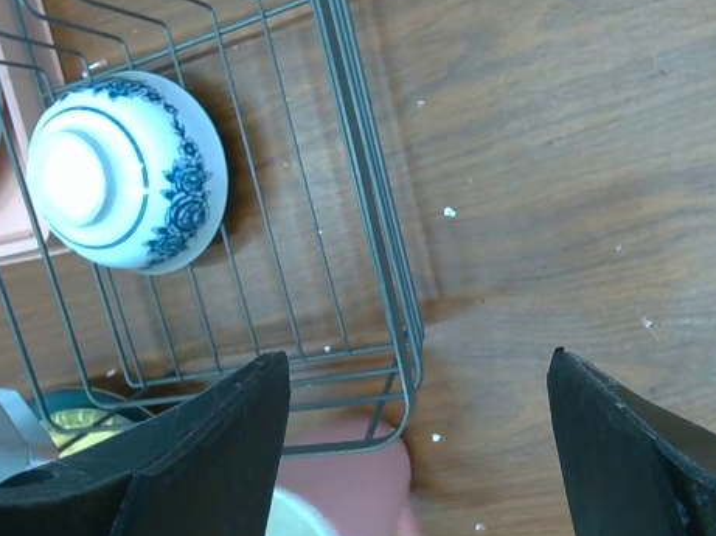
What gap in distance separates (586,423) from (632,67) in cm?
24.1

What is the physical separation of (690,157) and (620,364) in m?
0.114

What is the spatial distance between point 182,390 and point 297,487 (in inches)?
6.56

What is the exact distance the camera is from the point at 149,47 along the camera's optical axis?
0.395 metres

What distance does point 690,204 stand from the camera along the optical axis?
29.5cm

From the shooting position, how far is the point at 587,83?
0.304 m

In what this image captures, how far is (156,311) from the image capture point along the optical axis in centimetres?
43.1

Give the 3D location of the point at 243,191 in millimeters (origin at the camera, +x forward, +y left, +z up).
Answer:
(389, 70, 47)

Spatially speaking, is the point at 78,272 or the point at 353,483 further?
the point at 78,272

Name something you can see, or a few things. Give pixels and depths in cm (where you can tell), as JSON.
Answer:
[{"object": "small blue-and-white bowl", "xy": [129, 168], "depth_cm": 32.8}, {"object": "dish rack", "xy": [364, 219]}]

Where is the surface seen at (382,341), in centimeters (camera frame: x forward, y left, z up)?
(37.2, -1.6, -4.5)

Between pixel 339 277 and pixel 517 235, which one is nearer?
pixel 517 235

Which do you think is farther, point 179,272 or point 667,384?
point 179,272

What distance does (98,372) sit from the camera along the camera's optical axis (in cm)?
46.0

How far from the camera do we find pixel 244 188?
38.8 centimetres

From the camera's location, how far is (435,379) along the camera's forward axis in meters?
0.363

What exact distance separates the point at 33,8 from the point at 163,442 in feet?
1.336

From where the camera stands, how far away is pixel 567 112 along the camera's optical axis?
31.0 centimetres
